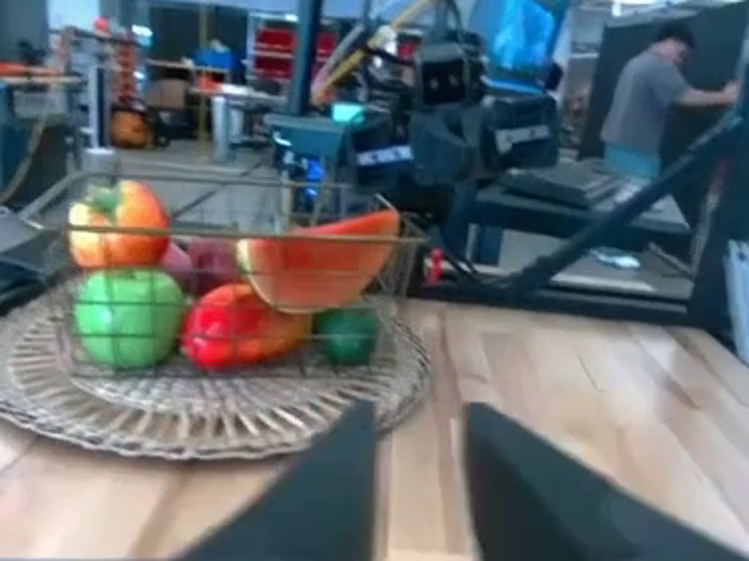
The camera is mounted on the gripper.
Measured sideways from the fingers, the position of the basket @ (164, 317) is 13.4 cm left.
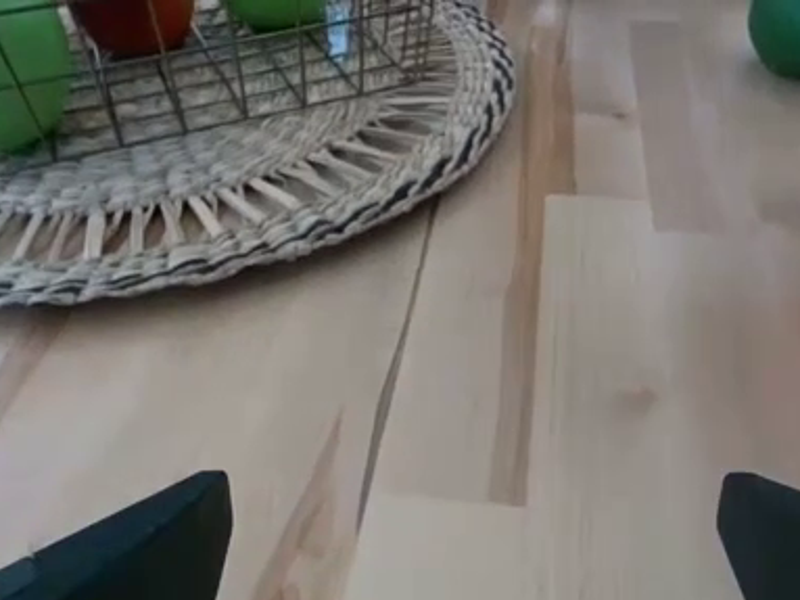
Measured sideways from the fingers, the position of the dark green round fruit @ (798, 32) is 17.8 cm right.
